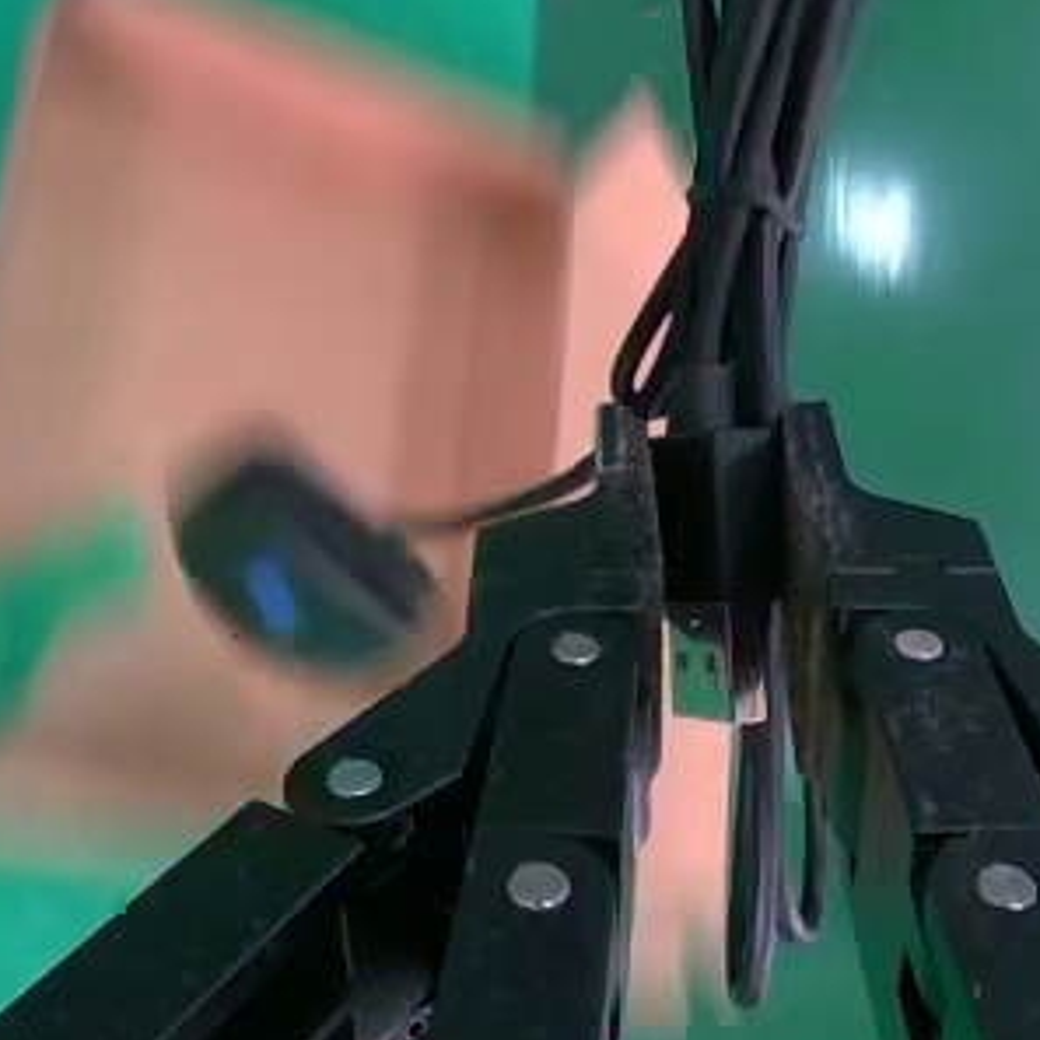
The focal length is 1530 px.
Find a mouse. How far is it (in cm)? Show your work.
Position in the image: (309, 576)
Opposite edges: (194, 491), (401, 648)
Size in pixels = sqrt((401 - 194)^2 + (648 - 491)^2) = 260 px
True size ≈ 7.9 cm
Distance from the camera = focal length * true size / size in pixels = 1530 * 7.9 / 260 = 46.5 cm
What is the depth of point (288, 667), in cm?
44.5
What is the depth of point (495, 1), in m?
0.560
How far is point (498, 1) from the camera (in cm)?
56.0
